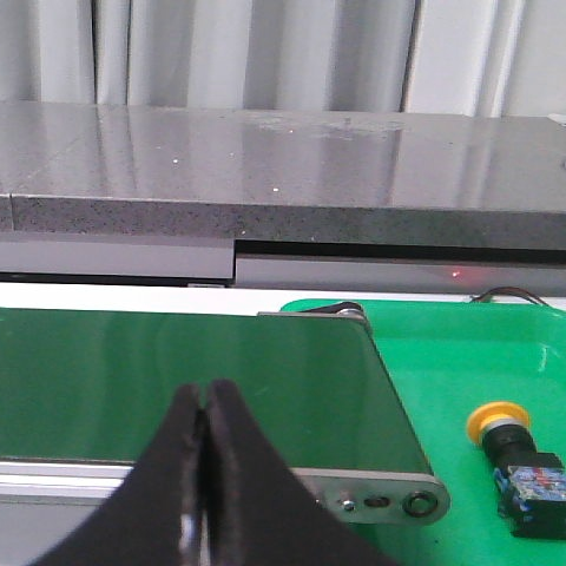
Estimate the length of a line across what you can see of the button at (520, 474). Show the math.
Physical span ≈ 3.8 cm
Endpoints: (497, 489), (553, 454)
Span in pixels = sqrt((553 - 497)^2 + (489 - 454)^2) = 66 px
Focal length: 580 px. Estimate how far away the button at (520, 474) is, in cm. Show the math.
Depth = focal length * physical span / span in pixels = 580 * 3.8 / 66 = 33.4 cm
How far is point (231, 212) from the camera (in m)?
0.573
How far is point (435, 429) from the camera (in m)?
0.411
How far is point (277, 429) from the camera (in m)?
0.301
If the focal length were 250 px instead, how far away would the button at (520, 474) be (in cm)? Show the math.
Depth = focal length * physical span / span in pixels = 250 * 3.8 / 66 = 14.4 cm
